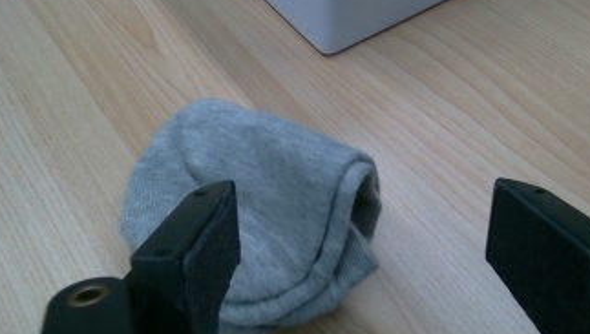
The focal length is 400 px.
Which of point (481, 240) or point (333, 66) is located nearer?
point (481, 240)

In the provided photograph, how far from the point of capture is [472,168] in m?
0.17

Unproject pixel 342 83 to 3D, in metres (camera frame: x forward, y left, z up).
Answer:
(0.201, -0.024, 0.042)

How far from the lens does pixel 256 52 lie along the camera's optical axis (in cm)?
21.3

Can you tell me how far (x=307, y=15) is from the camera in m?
0.20

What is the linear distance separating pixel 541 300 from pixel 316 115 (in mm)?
132

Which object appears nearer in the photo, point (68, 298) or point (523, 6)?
point (68, 298)

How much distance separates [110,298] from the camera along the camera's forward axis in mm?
64

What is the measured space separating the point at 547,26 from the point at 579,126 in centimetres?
7.3

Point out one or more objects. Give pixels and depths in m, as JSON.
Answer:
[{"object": "grey sock", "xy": [254, 223], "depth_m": 0.130}]

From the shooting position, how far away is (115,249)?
0.16 metres

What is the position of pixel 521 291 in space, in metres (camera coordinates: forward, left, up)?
(0.081, -0.049, -0.027)

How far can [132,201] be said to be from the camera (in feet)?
0.48

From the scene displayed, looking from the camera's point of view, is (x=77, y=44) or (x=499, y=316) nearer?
(x=499, y=316)

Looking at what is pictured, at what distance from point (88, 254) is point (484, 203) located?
0.16m

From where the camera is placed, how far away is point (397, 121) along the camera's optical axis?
0.616ft

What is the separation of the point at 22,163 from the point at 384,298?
163 millimetres

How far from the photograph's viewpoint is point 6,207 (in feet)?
0.56
